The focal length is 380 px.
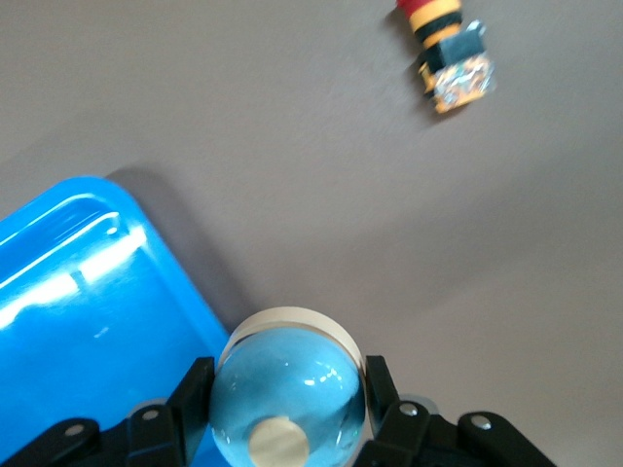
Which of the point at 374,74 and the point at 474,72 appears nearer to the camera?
the point at 474,72

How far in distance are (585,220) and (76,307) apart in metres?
0.372

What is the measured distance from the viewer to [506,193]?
26.3 cm

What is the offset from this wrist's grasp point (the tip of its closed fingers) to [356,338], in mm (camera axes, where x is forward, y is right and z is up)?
(113, 43, -16)

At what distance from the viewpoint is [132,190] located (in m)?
0.262

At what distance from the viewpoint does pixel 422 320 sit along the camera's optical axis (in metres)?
0.275

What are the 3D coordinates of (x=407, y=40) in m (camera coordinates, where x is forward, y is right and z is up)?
(0.249, 0.062, 0.130)

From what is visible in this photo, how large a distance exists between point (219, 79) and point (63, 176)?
0.129 meters

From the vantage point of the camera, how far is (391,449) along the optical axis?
88mm

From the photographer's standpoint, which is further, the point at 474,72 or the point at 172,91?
the point at 172,91

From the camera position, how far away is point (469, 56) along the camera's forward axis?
0.732 ft

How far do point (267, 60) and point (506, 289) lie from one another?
0.765ft

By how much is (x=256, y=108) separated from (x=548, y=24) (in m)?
0.203

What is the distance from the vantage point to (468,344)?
0.912ft

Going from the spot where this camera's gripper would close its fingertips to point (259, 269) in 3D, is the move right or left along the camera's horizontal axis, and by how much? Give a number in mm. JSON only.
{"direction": "left", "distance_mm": 28}

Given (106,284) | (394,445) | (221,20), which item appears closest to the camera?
(394,445)

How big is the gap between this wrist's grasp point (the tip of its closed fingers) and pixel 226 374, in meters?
0.038

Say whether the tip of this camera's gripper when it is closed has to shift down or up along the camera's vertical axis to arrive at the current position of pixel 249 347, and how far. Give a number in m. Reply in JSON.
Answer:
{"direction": "up", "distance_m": 0.019}

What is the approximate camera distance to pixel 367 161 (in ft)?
0.852

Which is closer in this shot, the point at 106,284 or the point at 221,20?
the point at 221,20

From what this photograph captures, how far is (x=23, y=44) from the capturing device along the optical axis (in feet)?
0.817

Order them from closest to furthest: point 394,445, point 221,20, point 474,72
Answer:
point 394,445, point 474,72, point 221,20

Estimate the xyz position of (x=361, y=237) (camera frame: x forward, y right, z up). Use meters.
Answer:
(0.267, 0.034, -0.002)

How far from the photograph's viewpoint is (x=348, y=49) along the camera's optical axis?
0.250 meters

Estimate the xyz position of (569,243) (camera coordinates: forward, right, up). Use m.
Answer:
(0.268, 0.184, -0.006)

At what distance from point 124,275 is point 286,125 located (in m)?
0.157

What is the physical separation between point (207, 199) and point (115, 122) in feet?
0.268
